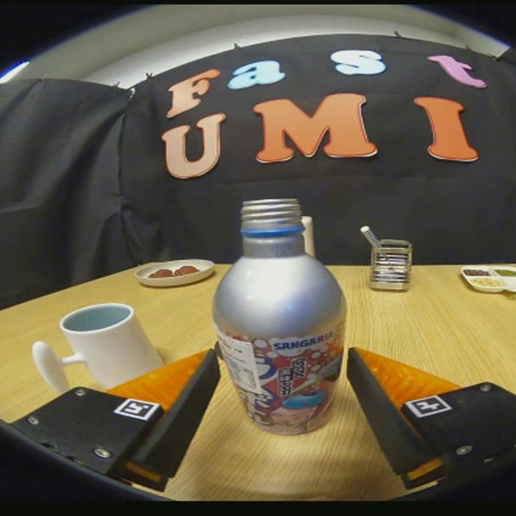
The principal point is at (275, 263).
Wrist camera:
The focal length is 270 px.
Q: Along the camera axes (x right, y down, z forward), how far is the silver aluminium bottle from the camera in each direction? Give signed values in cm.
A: 0.2, 3.2, 11.6
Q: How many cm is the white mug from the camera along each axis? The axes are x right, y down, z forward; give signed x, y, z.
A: -14.3, 8.5, 18.1
